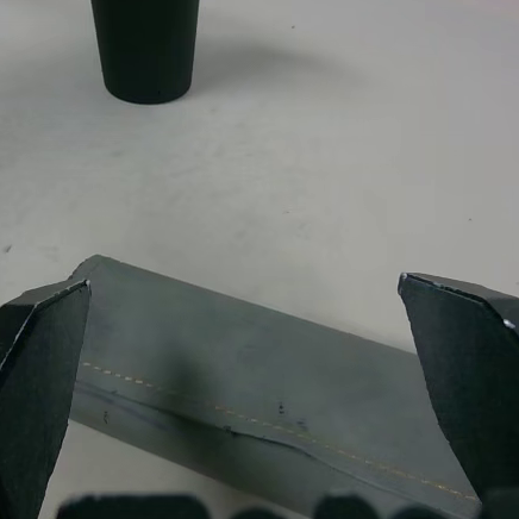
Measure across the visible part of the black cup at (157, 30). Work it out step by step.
Actual size ≈ 5.7 cm
Edge pixels: (97, 30), (195, 30)
Size in pixels = 195 - 97 = 98 px
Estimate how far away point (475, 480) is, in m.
0.08
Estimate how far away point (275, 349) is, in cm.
15.9
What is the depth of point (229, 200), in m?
0.23
